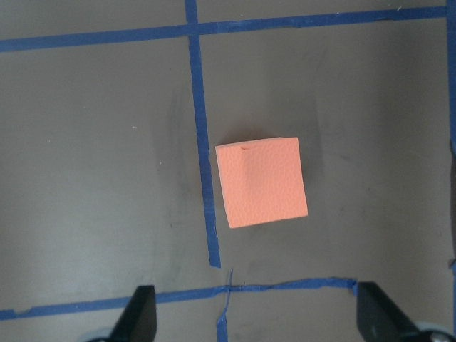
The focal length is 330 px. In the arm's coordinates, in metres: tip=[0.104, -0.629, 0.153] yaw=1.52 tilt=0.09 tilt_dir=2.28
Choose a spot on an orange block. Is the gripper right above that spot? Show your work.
Orange block: at (260, 171)
Where the gripper would land: (233, 227)
Gap right in the image ≈ 0.017 m
Gap up in the image ≈ 0.055 m
Image right, in the arm's axes = (cos(yaw), sin(yaw)) = (cos(1.52), sin(1.52)) = (0.051, 0.999)
Image up, in the arm's axes = (-sin(yaw), cos(yaw)) = (-0.999, 0.051)
Move = gap right × image right + gap up × image up = 0.017 × (0.051, 0.999) + 0.055 × (-0.999, 0.051) = (-0.054, 0.020) m
Target = tip + move = (0.104, -0.629) + (-0.054, 0.020) = (0.050, -0.609) m
Distance to move = √((-0.054)² + 0.020²) = 0.058 m
Lined up (within 0.02 m)? 0.058 ≥ 0.02, so no
